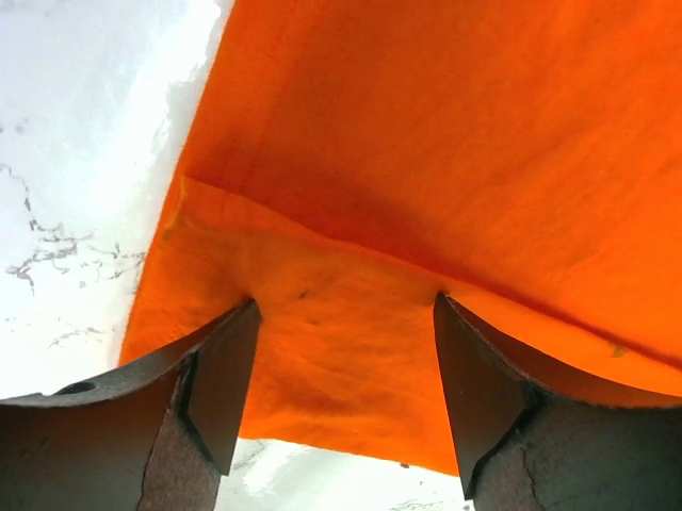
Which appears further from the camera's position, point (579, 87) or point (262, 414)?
point (262, 414)

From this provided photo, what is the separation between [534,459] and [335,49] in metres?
0.11

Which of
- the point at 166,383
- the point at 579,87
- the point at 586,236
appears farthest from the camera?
the point at 586,236

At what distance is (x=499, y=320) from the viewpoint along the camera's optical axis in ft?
0.55

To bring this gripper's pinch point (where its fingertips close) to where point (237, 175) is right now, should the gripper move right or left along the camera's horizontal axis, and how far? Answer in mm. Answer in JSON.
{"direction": "left", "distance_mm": 32}

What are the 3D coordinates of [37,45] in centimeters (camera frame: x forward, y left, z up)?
(10.4, 7.8, 5.3)

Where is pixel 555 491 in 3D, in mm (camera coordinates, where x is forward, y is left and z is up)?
(67, -34, -38)

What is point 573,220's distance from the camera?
151 mm

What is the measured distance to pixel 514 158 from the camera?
0.14 meters

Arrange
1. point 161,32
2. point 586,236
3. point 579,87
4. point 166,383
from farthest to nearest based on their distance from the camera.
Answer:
point 586,236 > point 579,87 > point 161,32 > point 166,383

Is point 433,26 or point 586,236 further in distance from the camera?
point 586,236

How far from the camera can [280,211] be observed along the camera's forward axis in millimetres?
135

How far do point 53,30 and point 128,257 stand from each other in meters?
0.07

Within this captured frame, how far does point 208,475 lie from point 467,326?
0.247ft

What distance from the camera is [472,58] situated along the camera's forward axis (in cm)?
12.0

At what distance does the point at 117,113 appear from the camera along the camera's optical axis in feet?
0.38

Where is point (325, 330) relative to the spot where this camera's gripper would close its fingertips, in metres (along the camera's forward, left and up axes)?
(0.010, 0.007, -0.009)

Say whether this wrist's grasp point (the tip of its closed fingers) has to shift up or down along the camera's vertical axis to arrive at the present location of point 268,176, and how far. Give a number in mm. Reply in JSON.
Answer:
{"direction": "up", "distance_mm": 44}

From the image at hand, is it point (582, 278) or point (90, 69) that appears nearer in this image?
point (90, 69)

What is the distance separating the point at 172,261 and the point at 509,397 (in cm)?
10.7

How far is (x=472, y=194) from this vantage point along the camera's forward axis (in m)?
0.14

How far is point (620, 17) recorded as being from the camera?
0.12 meters

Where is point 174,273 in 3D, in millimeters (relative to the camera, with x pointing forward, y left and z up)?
(137, 57, -5)

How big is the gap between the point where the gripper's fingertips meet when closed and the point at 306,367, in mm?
35

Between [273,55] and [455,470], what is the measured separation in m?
0.20

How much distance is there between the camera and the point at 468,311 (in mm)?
129

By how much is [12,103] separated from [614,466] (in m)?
0.15
